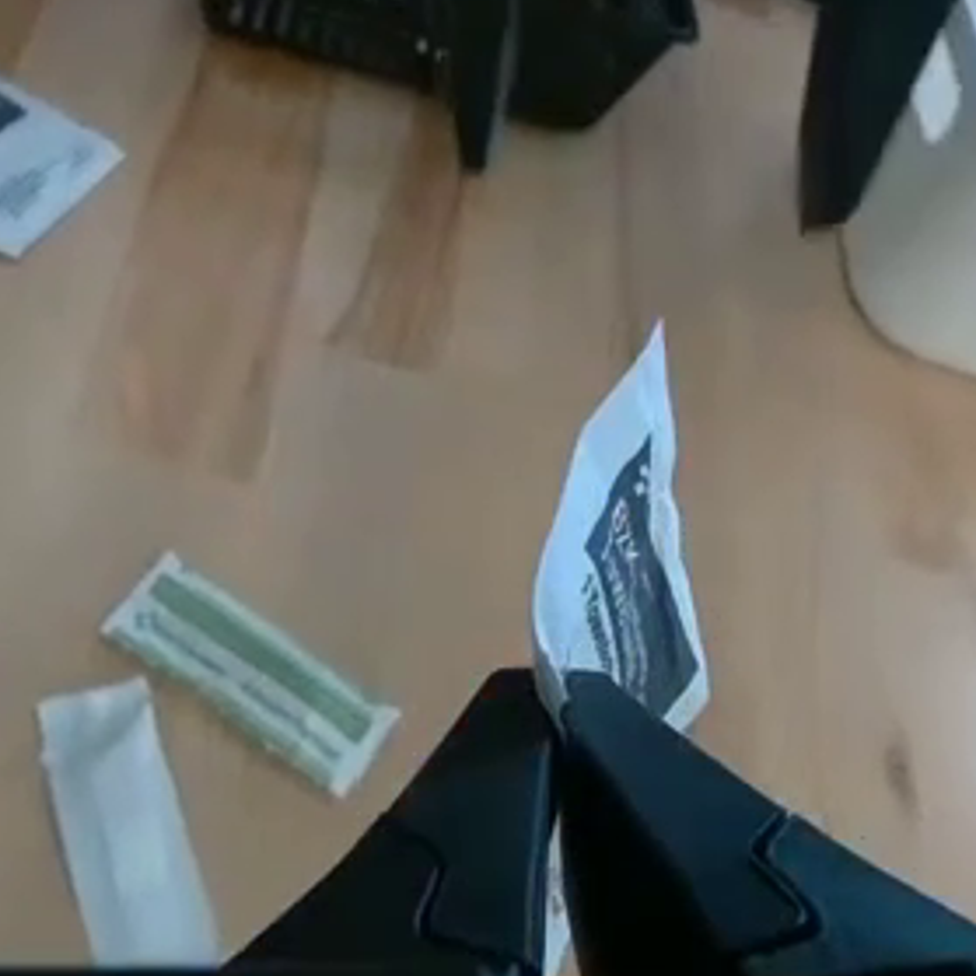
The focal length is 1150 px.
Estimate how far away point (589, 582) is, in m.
0.12
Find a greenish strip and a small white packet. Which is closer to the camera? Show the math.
Greenish strip: pixel (194, 610), depth ≈ 24.2 cm
Small white packet: pixel (131, 858), depth ≈ 21.0 cm
Compare the depths: 21.0 < 24.2
Closer: small white packet
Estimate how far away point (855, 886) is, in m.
0.07
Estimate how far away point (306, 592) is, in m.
0.25
